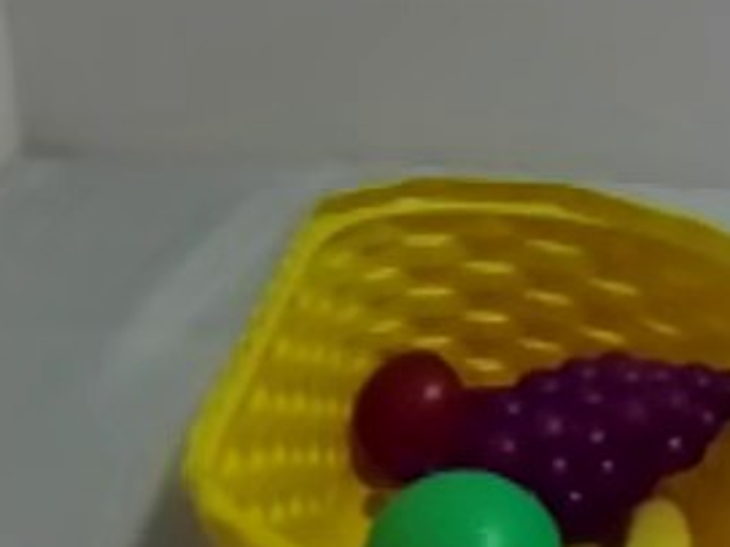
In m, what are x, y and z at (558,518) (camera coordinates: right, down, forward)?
(0.068, 0.086, 0.356)

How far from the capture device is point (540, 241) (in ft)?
1.368

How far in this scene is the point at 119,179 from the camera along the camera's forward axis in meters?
0.669

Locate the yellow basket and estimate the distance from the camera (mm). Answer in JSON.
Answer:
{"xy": [305, 303], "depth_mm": 372}

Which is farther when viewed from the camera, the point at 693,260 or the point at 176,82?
the point at 176,82

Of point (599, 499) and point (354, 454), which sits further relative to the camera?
point (354, 454)

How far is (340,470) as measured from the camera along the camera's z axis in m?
0.388

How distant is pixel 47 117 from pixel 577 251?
0.429 meters

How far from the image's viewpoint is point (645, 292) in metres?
0.409

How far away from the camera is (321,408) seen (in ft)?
1.243

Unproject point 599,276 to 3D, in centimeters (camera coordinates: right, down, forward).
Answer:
(9.5, 0.1, 41.6)

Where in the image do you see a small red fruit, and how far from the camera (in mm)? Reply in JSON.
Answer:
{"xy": [408, 413], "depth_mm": 394}

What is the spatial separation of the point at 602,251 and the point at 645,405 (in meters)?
0.080

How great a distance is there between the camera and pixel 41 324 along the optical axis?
20.44 inches

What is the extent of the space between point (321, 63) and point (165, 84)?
106mm

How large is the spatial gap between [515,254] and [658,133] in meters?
0.265

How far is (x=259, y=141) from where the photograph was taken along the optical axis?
26.80 inches

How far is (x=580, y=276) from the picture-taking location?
0.418 m

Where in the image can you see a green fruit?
[461, 540]

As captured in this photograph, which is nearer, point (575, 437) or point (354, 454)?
point (575, 437)
